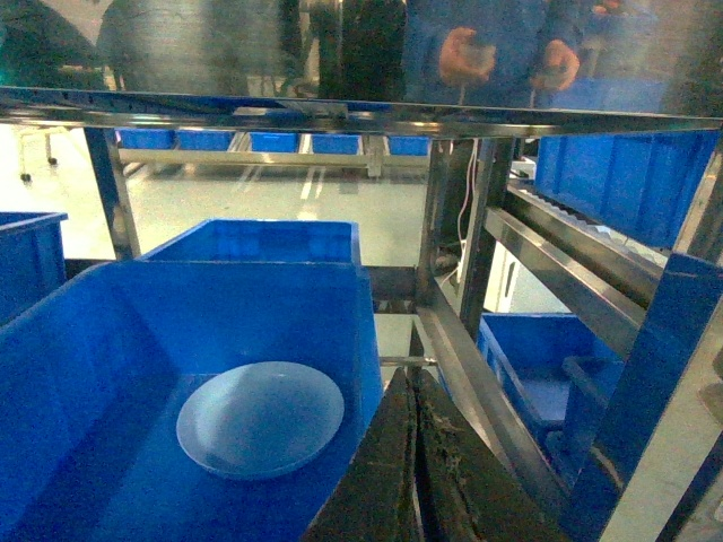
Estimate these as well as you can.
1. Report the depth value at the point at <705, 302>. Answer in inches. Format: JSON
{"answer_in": 8.6}
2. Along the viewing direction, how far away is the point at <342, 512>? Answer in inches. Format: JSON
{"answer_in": 2.5}
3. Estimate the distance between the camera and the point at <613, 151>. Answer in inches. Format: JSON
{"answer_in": 28.8}
